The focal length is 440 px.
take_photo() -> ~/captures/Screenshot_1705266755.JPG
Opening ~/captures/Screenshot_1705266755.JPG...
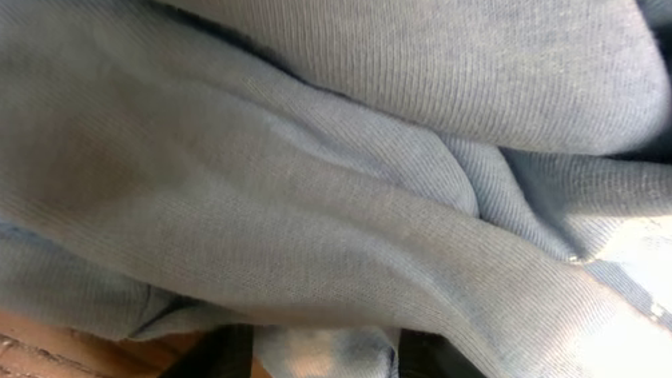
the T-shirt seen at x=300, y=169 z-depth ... 89 millimetres.
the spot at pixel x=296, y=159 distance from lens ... 89 millimetres.
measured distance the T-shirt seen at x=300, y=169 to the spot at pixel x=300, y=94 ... 15 millimetres.
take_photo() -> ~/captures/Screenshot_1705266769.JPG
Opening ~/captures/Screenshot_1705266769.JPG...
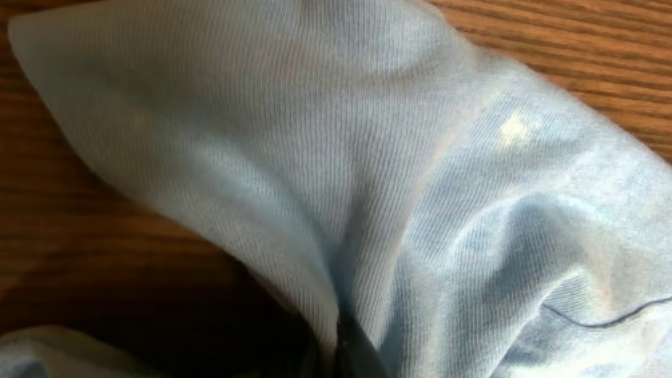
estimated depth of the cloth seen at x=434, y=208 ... 112 millimetres.
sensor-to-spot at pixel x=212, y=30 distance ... 86 millimetres.
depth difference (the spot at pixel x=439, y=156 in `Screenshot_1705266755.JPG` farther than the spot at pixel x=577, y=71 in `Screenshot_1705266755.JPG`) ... 25 millimetres.
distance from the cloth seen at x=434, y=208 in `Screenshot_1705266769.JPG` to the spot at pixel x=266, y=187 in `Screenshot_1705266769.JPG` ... 44 millimetres.
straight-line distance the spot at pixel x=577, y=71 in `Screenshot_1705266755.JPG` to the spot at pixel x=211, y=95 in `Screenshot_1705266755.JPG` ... 65 millimetres.
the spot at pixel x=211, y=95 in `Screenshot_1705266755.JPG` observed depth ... 83 millimetres.
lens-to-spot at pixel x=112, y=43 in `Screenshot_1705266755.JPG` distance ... 76 millimetres.
